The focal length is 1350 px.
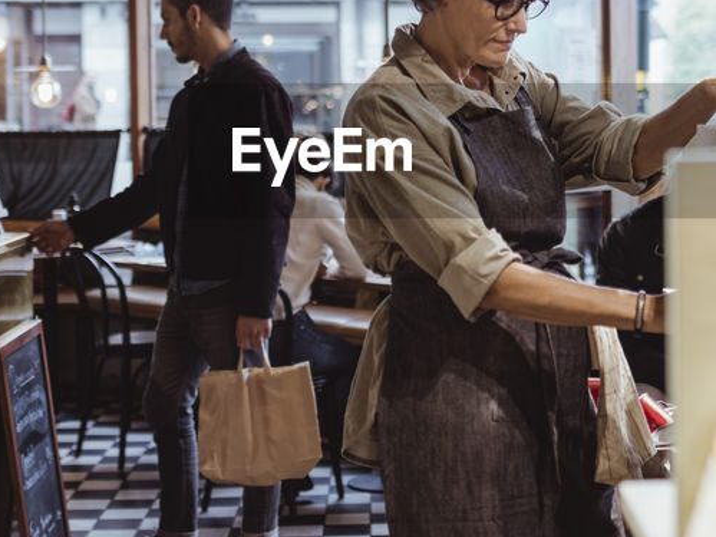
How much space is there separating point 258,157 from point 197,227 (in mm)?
271

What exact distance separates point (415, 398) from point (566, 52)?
15.4 ft

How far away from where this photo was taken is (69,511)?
16.9 feet

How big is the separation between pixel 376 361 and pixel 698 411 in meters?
1.03

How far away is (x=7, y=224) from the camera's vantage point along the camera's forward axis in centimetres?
733

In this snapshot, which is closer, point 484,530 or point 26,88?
point 484,530

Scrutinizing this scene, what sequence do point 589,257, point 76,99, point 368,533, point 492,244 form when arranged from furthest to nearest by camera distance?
point 76,99
point 589,257
point 368,533
point 492,244

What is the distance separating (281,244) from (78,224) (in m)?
0.63

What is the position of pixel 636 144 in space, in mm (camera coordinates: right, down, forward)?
(474, -211, 2265)

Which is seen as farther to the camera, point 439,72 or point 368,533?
point 368,533

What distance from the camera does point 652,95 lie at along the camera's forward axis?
21.3 feet

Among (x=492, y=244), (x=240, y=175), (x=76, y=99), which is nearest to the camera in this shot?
(x=492, y=244)

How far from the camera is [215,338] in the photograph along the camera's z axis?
405 centimetres

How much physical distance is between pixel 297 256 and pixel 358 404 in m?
2.95

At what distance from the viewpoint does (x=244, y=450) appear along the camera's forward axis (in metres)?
3.64

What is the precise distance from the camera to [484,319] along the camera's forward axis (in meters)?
2.04

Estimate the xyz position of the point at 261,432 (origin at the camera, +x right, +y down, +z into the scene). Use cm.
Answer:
(-25, 43, 366)

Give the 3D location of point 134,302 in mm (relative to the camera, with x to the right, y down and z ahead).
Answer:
(-983, 142, 6104)

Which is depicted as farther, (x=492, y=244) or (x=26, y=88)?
(x=26, y=88)

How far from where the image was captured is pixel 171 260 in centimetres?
402

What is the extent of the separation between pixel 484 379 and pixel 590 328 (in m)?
0.19

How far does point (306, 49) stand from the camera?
809 centimetres

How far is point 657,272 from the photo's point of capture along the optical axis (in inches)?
105
